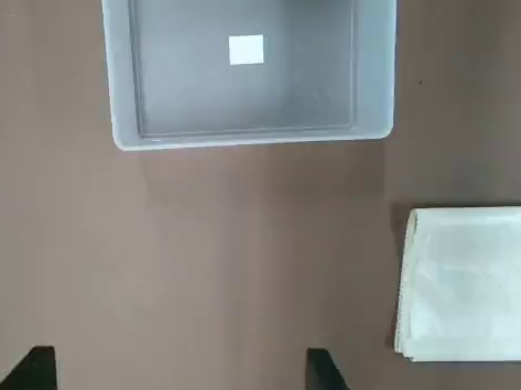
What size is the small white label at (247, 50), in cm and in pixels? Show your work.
Actual span ~ 4.6 cm
Opposite edges: (229, 50), (263, 50)
Span in the image = 263 - 229 = 34 px
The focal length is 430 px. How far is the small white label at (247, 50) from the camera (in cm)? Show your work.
Depth = focal length * actual span / span in the image = 430 * 4.6 / 34 = 58.2 cm
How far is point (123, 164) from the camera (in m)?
0.597
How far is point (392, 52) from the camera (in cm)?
47.1
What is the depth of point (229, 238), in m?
0.612
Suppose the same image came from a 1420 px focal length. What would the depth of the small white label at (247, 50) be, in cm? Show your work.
Depth = focal length * actual span / span in the image = 1420 * 4.6 / 34 = 192.1 cm
